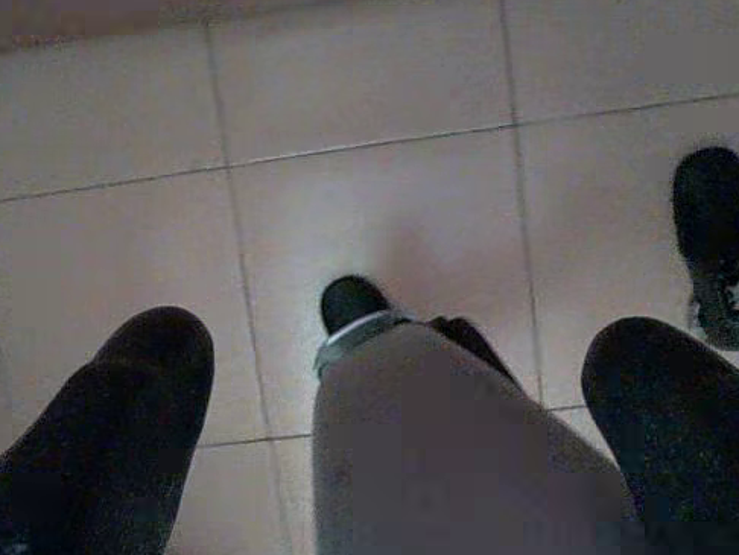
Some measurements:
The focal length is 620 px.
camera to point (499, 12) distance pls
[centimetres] 56.1 centimetres.
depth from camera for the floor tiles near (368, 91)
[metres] 0.575 metres.
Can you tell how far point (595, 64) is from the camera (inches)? 22.3 inches.
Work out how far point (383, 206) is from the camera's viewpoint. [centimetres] 58.8 centimetres.
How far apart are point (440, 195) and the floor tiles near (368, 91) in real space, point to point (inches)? 4.6 inches.
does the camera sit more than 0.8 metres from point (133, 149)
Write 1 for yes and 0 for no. 0
